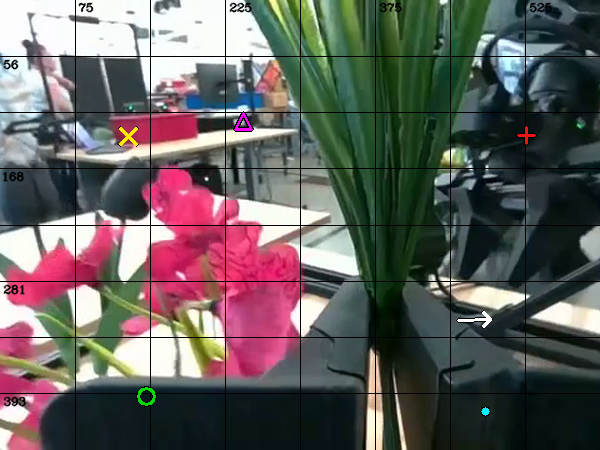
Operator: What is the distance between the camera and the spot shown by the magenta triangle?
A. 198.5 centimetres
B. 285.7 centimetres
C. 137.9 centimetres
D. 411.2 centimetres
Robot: D. 411.2 centimetres
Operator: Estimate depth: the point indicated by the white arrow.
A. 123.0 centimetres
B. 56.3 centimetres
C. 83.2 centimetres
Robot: B. 56.3 centimetres
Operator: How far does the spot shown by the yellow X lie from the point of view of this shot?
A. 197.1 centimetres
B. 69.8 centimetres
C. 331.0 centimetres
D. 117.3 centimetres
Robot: C. 331.0 centimetres
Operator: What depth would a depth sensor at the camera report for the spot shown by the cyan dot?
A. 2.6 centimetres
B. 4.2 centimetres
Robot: B. 4.2 centimetres
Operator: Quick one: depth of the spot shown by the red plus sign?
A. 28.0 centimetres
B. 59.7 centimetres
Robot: A. 28.0 centimetres
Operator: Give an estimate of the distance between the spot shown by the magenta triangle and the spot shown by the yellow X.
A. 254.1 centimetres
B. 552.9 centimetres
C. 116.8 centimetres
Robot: C. 116.8 centimetres
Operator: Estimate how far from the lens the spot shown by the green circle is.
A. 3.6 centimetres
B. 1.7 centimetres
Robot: A. 3.6 centimetres
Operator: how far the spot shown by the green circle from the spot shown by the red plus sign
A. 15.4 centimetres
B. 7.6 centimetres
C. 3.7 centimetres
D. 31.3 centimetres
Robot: D. 31.3 centimetres
